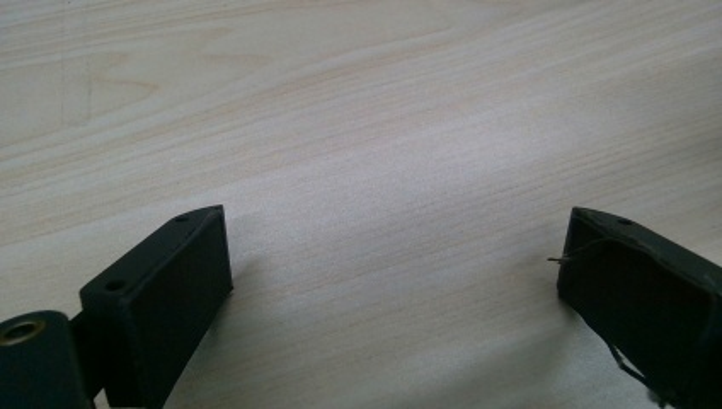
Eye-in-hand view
estimated depth of pixel column 509, row 174 - 0.12 m
est. distance pixel column 509, row 174 to pixel column 353, row 210 - 0.05 m
farther from viewpoint pixel column 361, row 19 vs pixel column 353, row 210 - Pixel column 361, row 19
pixel column 404, row 293 depth (from camera) - 0.10 m
pixel column 404, row 293 / pixel column 649, row 84 distance - 0.12 m
pixel column 649, row 84 distance from lens - 0.13 m
pixel column 372, row 159–pixel column 375, row 212 distance - 0.02 m
